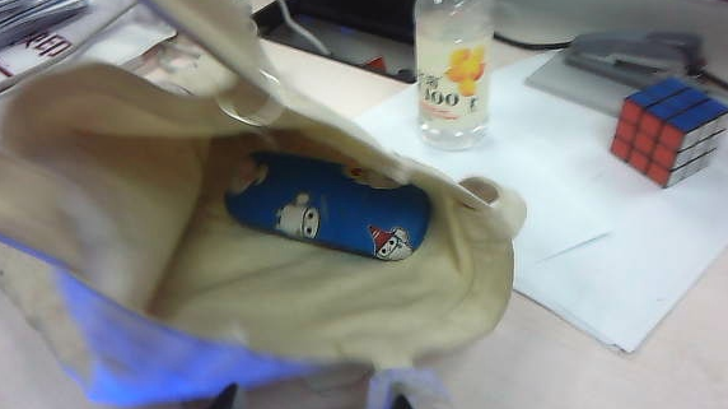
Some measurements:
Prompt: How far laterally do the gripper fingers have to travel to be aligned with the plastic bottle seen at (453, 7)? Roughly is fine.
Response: Right 7 centimeters.

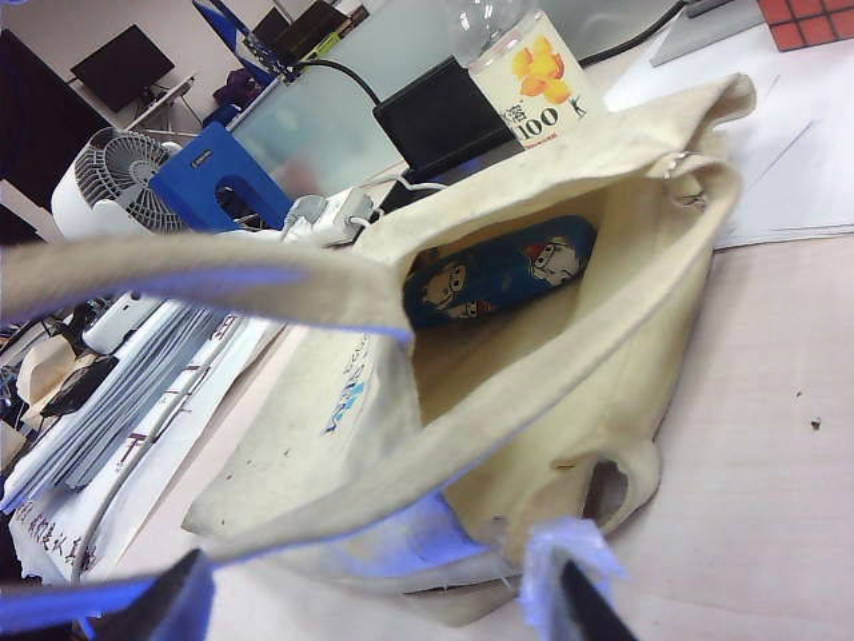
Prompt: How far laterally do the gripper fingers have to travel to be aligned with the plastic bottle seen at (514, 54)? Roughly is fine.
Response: Right 5 centimeters.

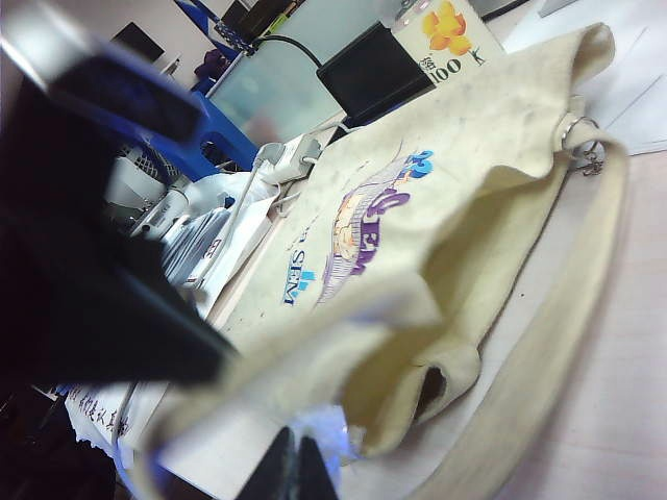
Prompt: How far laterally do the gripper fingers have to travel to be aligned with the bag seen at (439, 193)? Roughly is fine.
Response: Right 8 centimeters.

